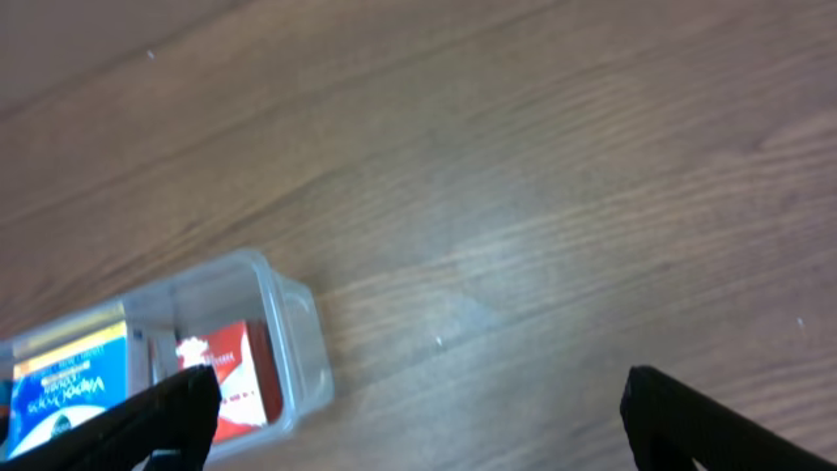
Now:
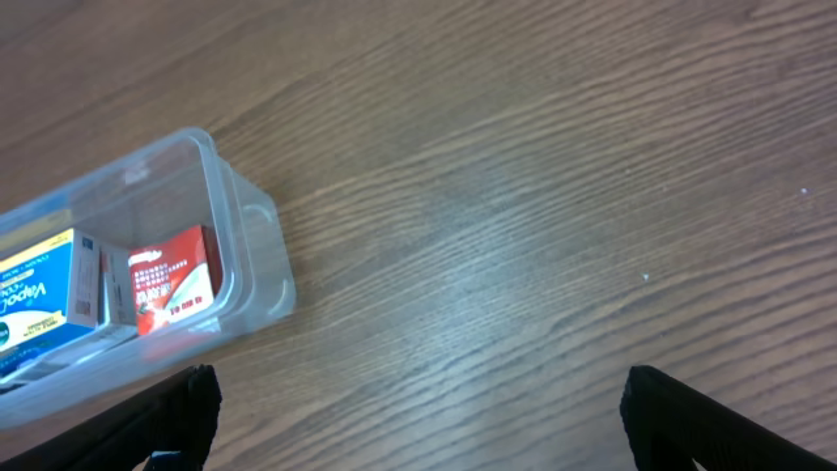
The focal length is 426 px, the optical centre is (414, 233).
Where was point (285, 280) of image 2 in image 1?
[323, 371]
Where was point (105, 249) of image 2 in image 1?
[151, 335]
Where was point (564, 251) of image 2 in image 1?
[583, 362]
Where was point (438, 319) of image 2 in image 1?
[467, 419]
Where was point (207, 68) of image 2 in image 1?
[241, 147]
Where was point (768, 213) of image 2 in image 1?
[768, 340]
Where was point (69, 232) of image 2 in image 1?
[122, 324]
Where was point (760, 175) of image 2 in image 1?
[762, 303]
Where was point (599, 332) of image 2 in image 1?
[614, 441]
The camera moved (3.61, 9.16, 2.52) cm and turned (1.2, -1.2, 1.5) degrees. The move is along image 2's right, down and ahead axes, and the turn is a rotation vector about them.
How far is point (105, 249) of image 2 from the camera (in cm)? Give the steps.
Same point in image 1: (151, 335)
Lens distortion: small
With the camera's turn undone = (151, 335) rotated by (-1.2, 1.2, -1.5) degrees = (165, 350)
Shift in y = 350 - 249 = 101 px
Pixels from centre = 350 - 233 = 117 px
Depth = (focal length * move down - pixels from centre * move ahead) / shift = (426 * 9.16 - 117 * 2.52) / 101 = (3902.16 - 294.84) / 101 = 3607.32 / 101 = 35.7 cm
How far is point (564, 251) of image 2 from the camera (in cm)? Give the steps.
Same point in image 1: (583, 362)
Lens distortion: small
With the camera's turn undone = (583, 362) rotated by (-1.2, 1.2, -1.5) degrees = (598, 368)
Shift in y = 368 - 251 = 117 px
Pixels from centre = 368 - 233 = 135 px
Depth = (focal length * move down - pixels from centre * move ahead) / shift = (426 * 9.16 - 135 * 2.52) / 117 = (3902.16 - 340.2) / 117 = 3561.96 / 117 = 30.4 cm
